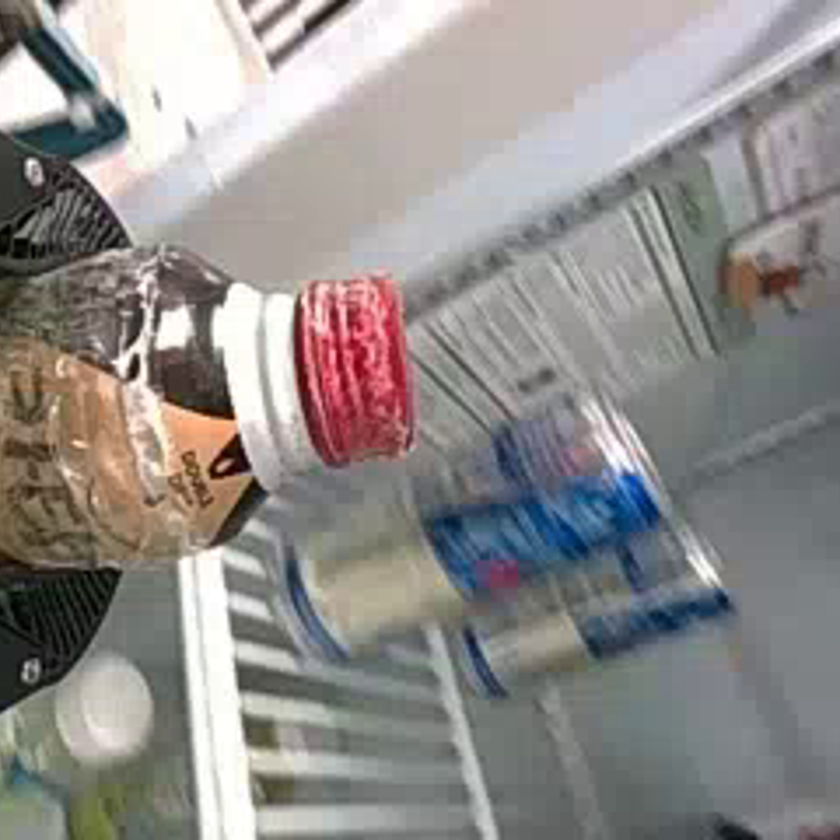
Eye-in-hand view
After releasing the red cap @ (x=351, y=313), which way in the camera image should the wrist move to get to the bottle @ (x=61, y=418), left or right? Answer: left
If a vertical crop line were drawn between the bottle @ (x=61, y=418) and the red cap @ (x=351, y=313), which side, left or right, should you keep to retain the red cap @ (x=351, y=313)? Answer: right
